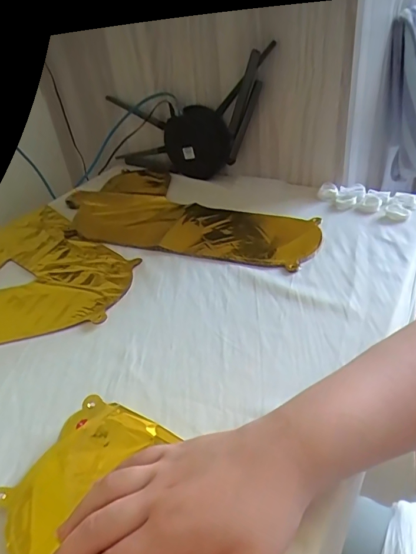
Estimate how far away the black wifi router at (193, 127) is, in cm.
69.2
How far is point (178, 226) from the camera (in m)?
0.625
